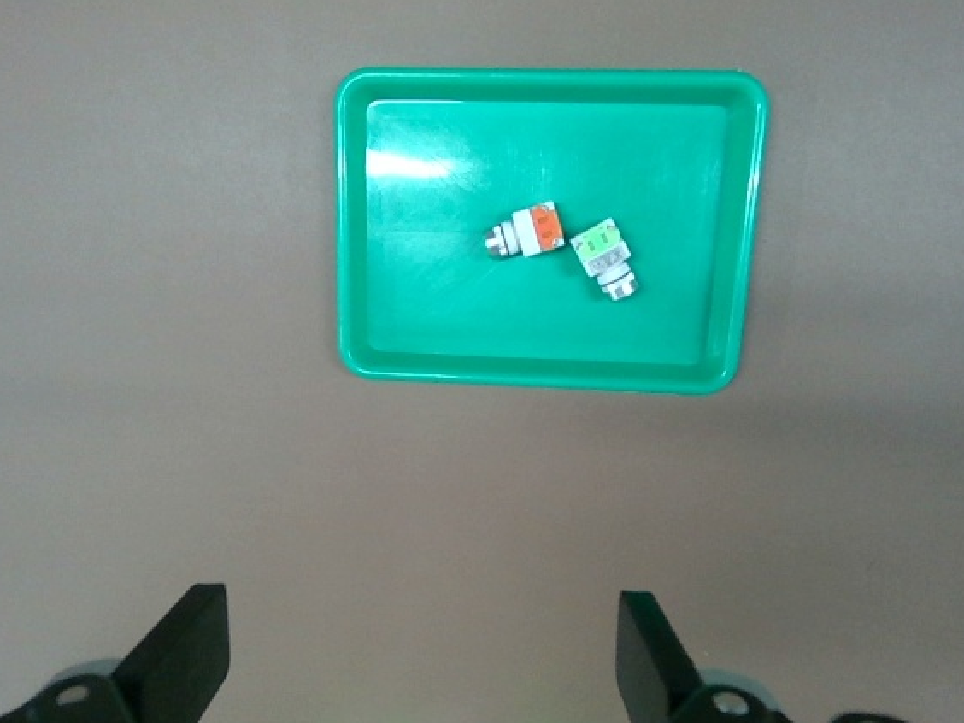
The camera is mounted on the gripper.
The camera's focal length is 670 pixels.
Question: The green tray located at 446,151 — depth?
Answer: 55.1 cm.

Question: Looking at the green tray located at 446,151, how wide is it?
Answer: 33.5 cm.

